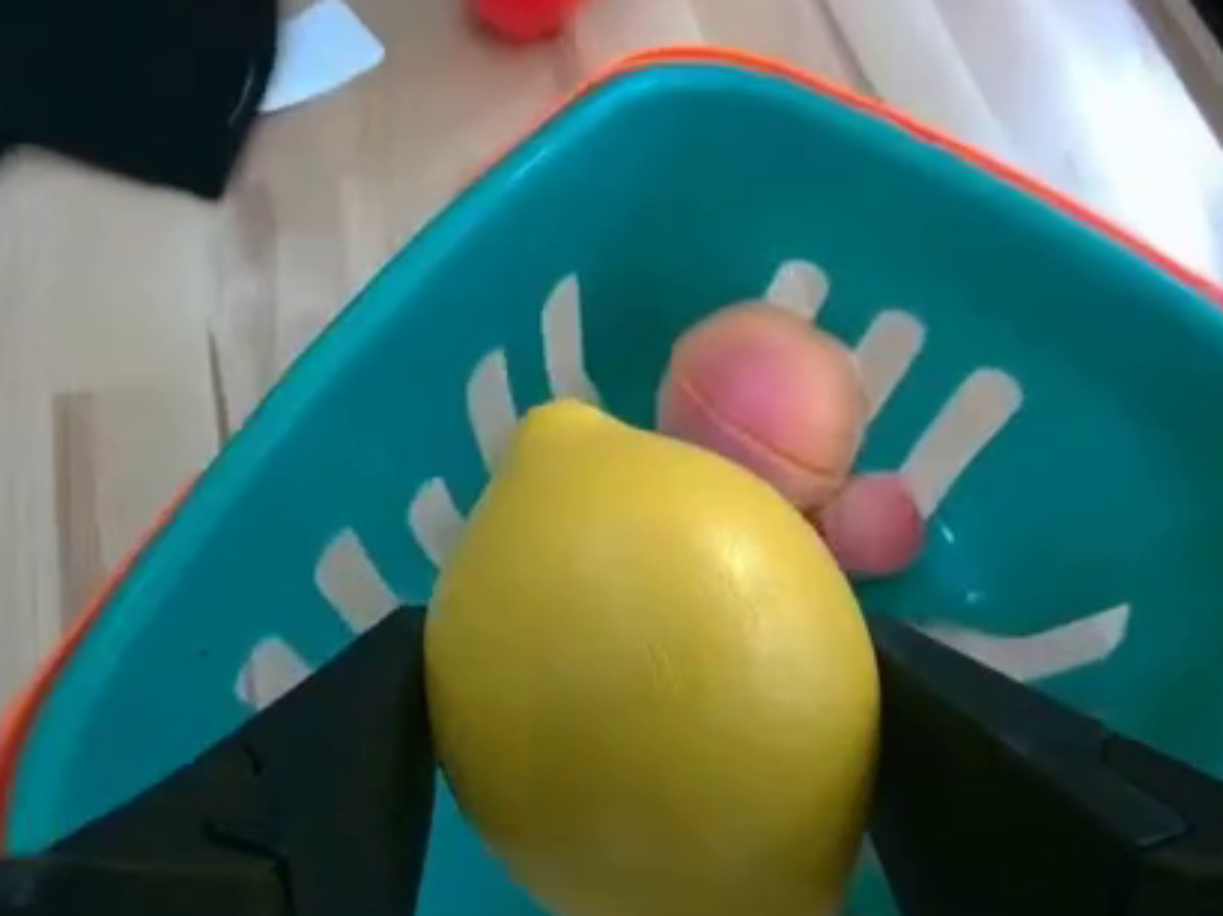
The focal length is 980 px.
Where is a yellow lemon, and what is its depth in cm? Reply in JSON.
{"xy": [648, 735], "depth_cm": 8.2}
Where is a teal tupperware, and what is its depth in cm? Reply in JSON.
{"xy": [1173, 550], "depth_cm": 19.4}
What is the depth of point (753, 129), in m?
0.210
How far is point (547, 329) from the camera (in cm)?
22.9
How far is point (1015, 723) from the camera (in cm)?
7.7
